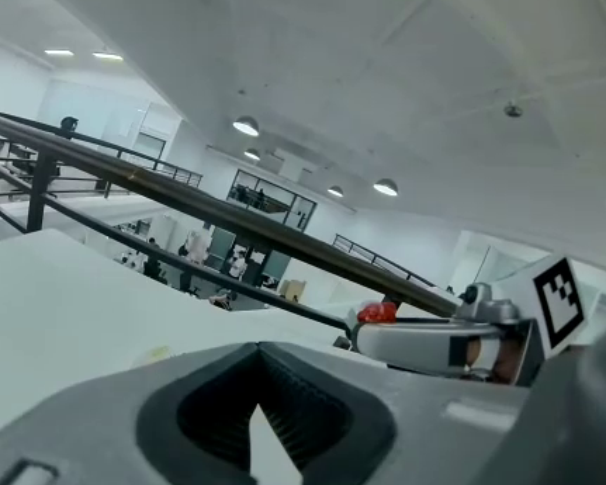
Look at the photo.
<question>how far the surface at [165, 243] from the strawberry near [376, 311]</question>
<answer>About 9.0 m apart.</answer>
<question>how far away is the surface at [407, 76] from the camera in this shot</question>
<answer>It's roughly 2.8 m from the lens.</answer>
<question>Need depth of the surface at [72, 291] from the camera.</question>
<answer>I'd estimate 0.3 m.</answer>
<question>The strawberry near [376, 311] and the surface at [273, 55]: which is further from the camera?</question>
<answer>Looks like the surface at [273, 55].</answer>
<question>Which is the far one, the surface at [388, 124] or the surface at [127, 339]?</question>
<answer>The surface at [388, 124] is the more distant one.</answer>
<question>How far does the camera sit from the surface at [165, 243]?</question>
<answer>Estimated at 7.3 m.</answer>
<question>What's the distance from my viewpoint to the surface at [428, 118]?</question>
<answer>The surface at [428, 118] sits about 3.4 m away.</answer>
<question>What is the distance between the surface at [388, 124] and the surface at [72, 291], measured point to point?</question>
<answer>They're about 5.1 m apart.</answer>
